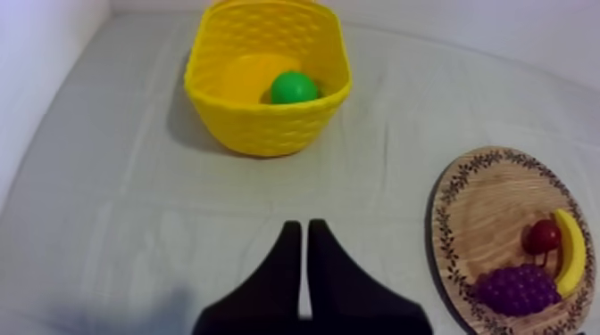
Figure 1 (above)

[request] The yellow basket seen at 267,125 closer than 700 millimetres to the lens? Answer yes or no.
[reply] yes
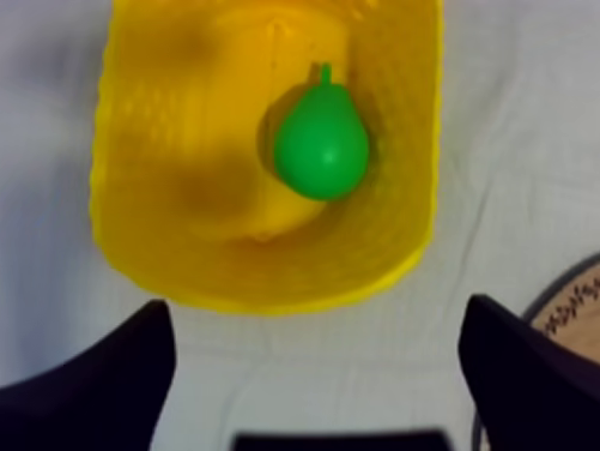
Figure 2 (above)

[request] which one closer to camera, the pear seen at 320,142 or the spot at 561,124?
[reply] the pear seen at 320,142
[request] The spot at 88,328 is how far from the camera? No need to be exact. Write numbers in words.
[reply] three hundred fifty-four millimetres
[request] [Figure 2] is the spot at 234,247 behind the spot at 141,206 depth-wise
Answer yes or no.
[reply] yes
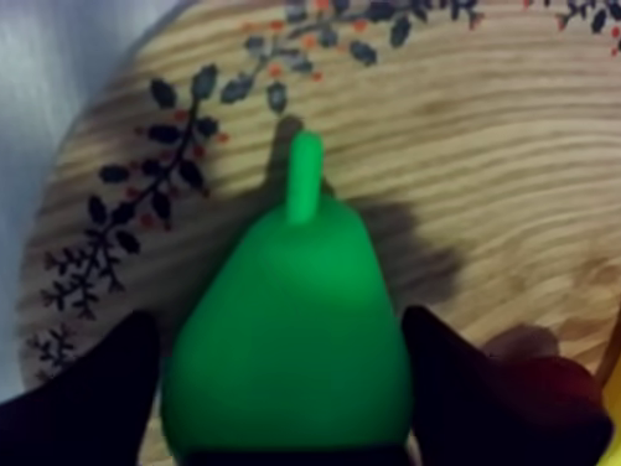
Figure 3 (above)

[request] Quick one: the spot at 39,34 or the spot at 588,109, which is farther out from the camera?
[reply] the spot at 588,109
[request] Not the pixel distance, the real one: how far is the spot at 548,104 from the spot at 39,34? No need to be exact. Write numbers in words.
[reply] one hundred fifty-two millimetres
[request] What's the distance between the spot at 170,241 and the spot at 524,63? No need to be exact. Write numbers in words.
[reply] one hundred sixteen millimetres
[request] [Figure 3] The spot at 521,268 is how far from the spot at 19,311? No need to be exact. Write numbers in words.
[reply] one hundred sixty-nine millimetres
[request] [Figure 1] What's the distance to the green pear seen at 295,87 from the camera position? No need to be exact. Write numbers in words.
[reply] four hundred forty-one millimetres
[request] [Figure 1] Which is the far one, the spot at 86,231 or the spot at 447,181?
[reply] the spot at 447,181
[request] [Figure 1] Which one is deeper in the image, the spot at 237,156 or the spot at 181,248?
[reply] the spot at 237,156
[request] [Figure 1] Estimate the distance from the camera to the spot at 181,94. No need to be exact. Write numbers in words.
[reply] five hundred four millimetres
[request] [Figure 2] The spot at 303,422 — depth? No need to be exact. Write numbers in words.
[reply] three hundred seventy-two millimetres
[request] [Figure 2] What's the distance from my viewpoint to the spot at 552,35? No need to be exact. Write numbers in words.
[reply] three hundred fifty-seven millimetres
